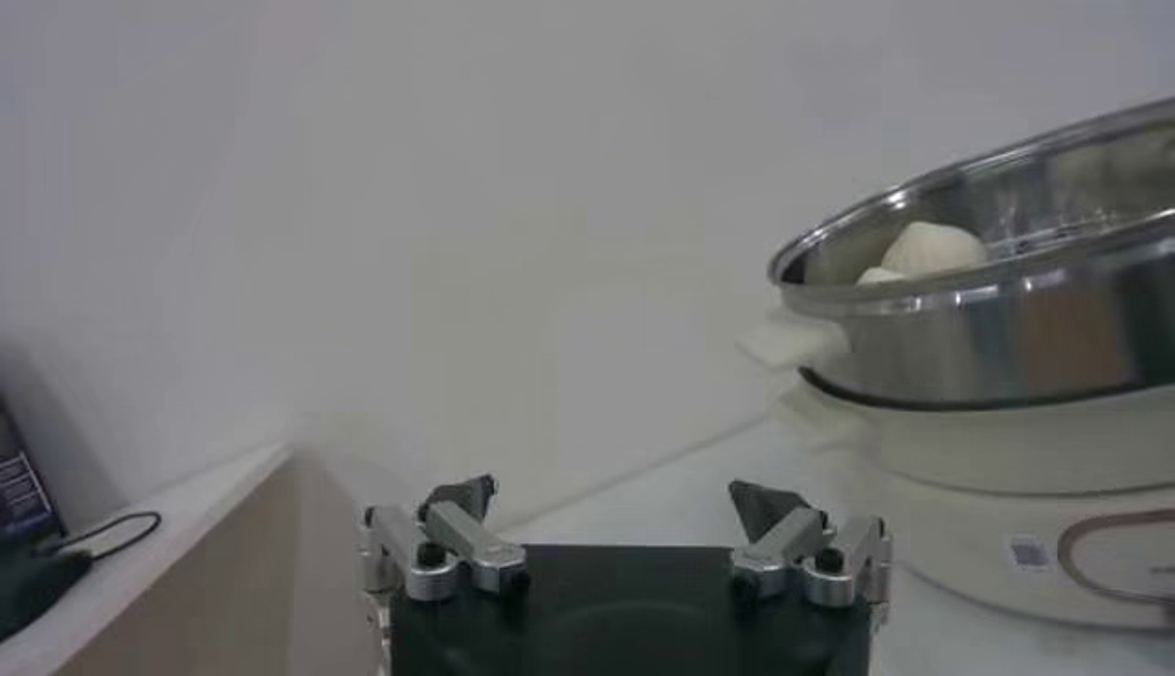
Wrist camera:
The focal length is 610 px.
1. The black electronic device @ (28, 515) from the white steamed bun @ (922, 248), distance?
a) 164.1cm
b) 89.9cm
b
